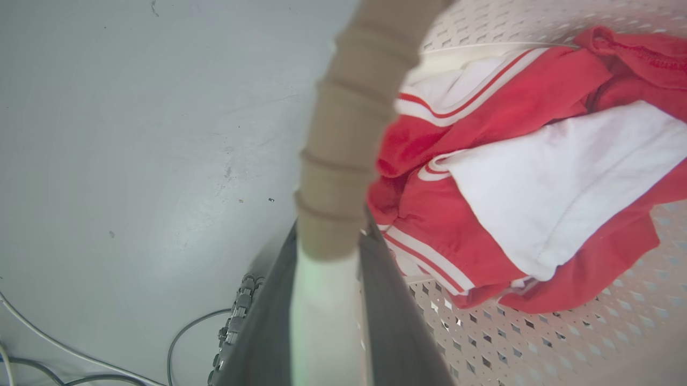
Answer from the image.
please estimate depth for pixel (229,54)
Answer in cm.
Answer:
The depth is 42.4 cm.
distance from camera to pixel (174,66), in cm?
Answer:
Pixel (174,66) sits about 41.6 cm away.
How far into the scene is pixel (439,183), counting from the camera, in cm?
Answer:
I'd estimate 18.4 cm.
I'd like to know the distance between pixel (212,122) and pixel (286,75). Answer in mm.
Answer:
About 147 mm.
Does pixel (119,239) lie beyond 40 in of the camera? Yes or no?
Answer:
No.
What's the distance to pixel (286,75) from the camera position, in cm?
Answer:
The depth is 44.3 cm.
